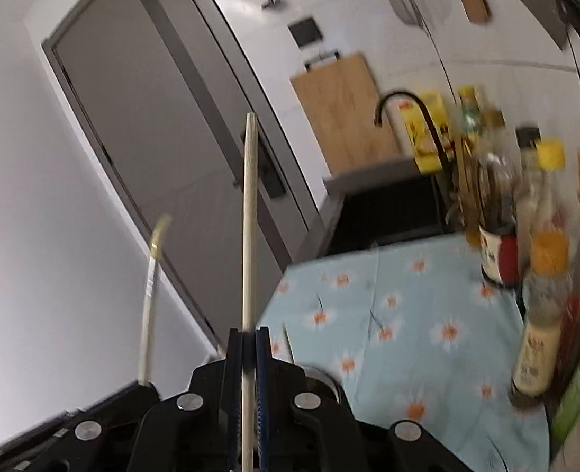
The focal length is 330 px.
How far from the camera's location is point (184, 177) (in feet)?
4.434

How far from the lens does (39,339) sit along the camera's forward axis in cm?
101.1

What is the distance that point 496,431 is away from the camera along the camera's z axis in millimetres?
249

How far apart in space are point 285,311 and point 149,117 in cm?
107.8

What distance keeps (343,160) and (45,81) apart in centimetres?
153.1

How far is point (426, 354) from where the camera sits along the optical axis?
0.394 m

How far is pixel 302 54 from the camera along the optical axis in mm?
953

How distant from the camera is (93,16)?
101.7cm

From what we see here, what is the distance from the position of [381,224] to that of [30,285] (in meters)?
1.406

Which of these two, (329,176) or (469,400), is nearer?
(469,400)

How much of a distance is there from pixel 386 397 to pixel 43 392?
1.365 metres

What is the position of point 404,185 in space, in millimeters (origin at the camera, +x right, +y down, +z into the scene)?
(368, -165, 992)

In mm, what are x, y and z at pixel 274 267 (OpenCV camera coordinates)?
(-67, 140, 1459)

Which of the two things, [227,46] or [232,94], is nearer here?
[227,46]

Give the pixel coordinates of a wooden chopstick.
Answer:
[248, 247]

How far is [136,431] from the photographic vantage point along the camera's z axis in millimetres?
66

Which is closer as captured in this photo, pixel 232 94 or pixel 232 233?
pixel 232 94

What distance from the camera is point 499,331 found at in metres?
0.364
